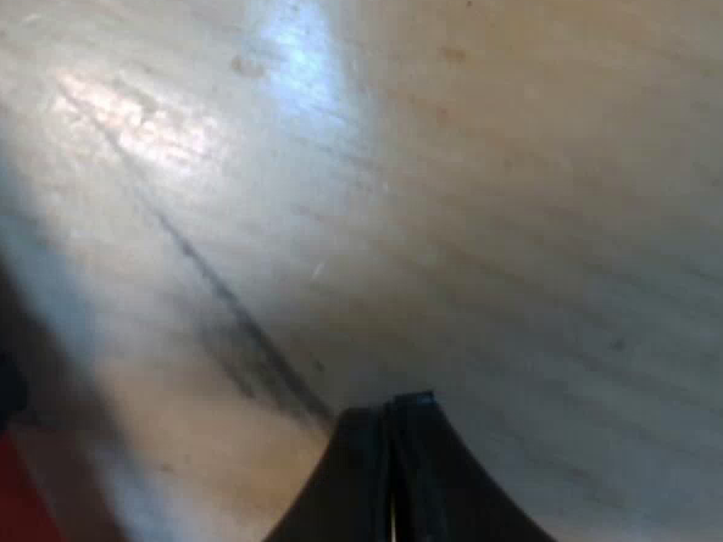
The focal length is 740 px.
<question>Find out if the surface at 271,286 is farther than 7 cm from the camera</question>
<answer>Yes</answer>
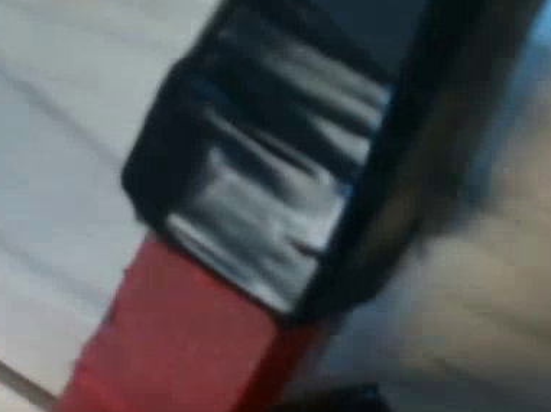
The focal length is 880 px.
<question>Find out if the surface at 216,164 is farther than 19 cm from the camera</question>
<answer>No</answer>
